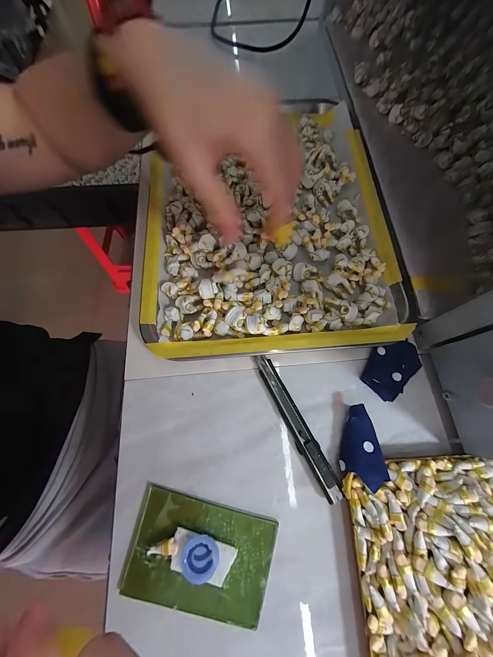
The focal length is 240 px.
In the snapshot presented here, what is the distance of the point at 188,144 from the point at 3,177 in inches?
7.85

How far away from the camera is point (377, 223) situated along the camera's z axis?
26.4cm

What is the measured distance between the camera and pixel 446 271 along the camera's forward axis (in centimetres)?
23.5

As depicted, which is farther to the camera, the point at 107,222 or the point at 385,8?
the point at 107,222

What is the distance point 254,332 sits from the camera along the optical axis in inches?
8.54

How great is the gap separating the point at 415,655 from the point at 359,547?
0.059 metres

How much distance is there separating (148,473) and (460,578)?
8.93 inches

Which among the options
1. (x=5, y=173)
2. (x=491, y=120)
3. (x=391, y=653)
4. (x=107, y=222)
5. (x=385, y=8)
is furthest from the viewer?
(x=107, y=222)

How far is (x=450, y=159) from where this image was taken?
28.1 cm

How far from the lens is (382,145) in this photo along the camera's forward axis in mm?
298

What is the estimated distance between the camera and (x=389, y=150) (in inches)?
11.47

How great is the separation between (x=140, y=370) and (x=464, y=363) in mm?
276

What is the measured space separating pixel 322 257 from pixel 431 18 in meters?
0.492

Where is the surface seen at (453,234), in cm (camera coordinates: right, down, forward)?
(22.1, -10.1, 25.4)

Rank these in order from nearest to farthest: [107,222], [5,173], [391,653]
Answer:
[391,653] → [5,173] → [107,222]

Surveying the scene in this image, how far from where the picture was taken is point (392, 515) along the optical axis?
6.87 inches

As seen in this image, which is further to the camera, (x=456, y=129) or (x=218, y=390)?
(x=456, y=129)

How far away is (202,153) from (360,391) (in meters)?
0.228

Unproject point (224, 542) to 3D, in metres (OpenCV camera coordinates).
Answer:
(-0.017, 0.162, 0.179)

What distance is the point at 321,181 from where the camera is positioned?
0.929 feet

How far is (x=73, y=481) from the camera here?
11.96 inches

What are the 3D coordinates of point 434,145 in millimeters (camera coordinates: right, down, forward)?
(234, -227, 295)

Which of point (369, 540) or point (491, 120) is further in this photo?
point (491, 120)
